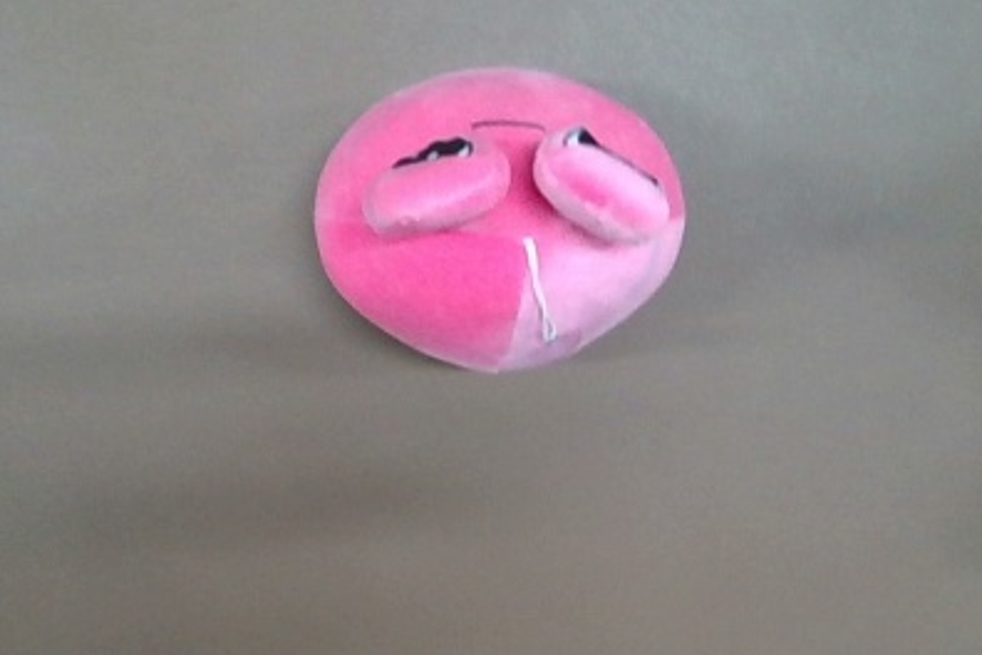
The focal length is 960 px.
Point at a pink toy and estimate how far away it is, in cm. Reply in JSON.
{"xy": [502, 214], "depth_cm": 42.0}
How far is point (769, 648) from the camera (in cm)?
62.9
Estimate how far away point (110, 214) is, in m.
0.578
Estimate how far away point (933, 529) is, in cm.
60.1
